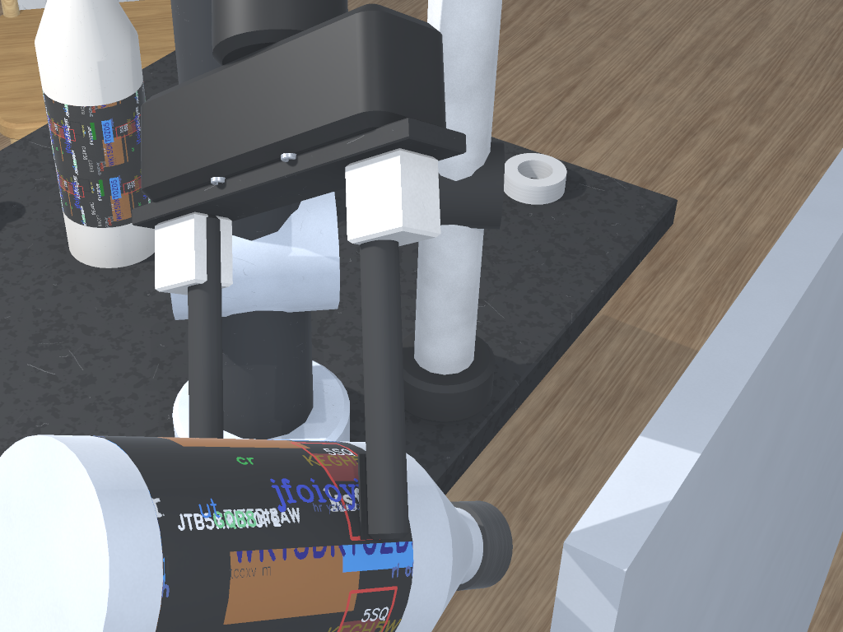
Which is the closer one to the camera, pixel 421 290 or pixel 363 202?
pixel 363 202

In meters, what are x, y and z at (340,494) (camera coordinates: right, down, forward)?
(-0.023, 0.050, 0.360)

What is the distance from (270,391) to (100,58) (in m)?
0.30

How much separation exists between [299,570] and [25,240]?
80.4 centimetres

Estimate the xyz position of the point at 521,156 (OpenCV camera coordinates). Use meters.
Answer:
(0.091, -0.146, 1.170)

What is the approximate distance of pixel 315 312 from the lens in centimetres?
101.2

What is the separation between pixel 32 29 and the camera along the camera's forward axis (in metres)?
2.22

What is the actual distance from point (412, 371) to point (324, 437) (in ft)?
0.30

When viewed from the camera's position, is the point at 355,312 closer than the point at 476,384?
No

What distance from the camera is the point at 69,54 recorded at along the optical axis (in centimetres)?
93.0

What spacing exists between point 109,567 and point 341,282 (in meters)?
0.75

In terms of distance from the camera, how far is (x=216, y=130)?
0.40 m

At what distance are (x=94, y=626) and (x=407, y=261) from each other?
0.78 m

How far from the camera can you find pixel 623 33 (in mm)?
3325

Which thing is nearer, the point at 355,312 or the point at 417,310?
the point at 417,310

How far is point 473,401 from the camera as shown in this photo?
90.9 centimetres

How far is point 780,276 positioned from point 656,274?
204.3 cm

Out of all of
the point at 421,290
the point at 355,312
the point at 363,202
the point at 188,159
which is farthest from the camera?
the point at 355,312

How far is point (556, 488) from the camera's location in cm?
204.0

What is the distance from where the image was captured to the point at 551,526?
197.6cm

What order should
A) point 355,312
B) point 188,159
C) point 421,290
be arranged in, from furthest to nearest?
point 355,312
point 421,290
point 188,159

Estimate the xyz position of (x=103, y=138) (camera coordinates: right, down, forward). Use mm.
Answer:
(-242, -135, 974)

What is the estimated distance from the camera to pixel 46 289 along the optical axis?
1023 millimetres
